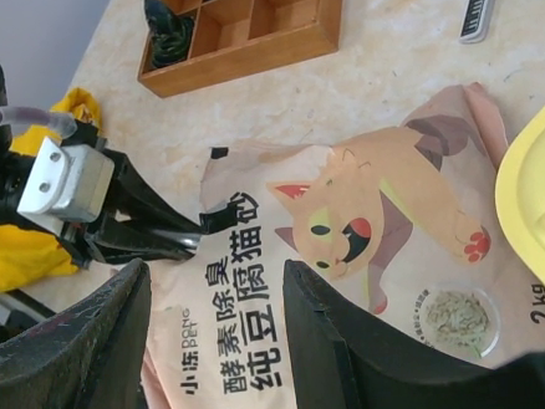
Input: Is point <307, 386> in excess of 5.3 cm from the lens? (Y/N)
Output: Y.
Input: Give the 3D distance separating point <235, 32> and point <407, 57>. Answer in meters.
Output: 0.237 m.
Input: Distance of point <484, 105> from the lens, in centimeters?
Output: 40.0 cm.
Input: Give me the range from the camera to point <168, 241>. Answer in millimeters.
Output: 403 mm.
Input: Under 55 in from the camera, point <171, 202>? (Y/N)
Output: Y.
